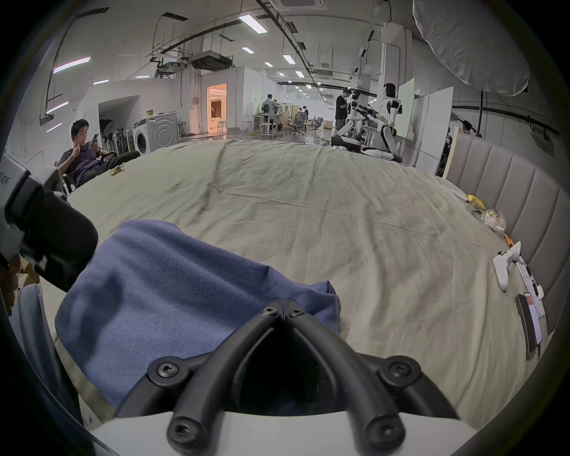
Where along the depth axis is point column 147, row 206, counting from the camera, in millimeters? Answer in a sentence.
The range from the camera to point column 147, row 206 is 245 millimetres.

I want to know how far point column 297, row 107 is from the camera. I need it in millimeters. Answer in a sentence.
The camera is separated from point column 297, row 107 by 5462 millimetres.

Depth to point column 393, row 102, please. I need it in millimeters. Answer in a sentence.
Point column 393, row 102 has a depth from the camera of 1703 millimetres.

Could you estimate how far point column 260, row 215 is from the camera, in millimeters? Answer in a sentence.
The range from the camera to point column 260, row 215 is 241 millimetres.

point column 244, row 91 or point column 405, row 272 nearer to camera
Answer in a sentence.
Between point column 405, row 272 and point column 244, row 91, the nearer to the camera turns out to be point column 405, row 272.

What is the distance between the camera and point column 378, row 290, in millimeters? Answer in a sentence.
The picture puts point column 378, row 290 at a depth of 148 millimetres.

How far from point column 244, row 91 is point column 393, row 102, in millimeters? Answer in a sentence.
The 3D distance between point column 393, row 102 and point column 244, row 91 comes to 5765 millimetres.

